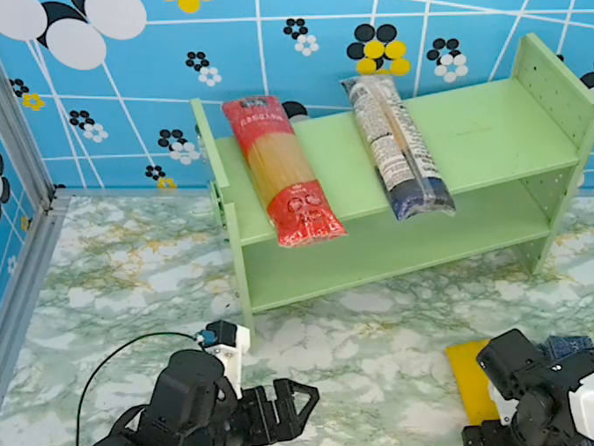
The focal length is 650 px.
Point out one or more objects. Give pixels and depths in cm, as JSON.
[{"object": "red spaghetti package", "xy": [303, 210], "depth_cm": 76.8}]
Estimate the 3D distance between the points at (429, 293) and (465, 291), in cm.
6.0
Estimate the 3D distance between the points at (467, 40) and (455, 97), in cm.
11.8
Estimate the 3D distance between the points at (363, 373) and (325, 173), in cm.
32.1
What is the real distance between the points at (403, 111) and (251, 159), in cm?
22.9
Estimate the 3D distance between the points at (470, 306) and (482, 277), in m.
0.065
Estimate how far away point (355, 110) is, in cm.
92.5
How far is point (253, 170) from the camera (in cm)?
84.7
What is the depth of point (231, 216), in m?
0.757
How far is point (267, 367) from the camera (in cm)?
99.4
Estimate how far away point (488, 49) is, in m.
1.045
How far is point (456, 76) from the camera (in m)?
1.081
